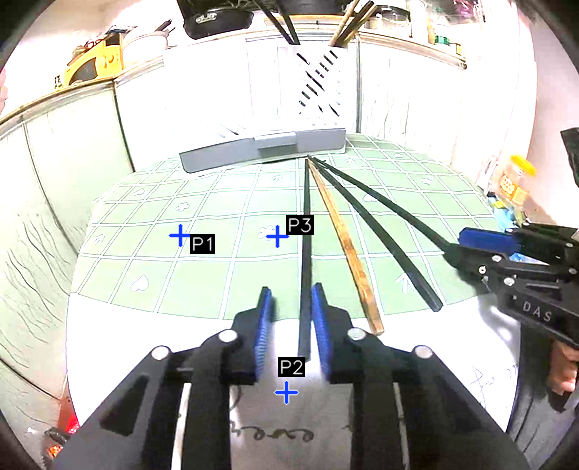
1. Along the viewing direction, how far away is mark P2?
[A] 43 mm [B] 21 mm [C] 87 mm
C
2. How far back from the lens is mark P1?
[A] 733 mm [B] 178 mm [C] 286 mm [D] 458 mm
B
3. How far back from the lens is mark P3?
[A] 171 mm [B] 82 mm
A
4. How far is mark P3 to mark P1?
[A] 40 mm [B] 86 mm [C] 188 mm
B
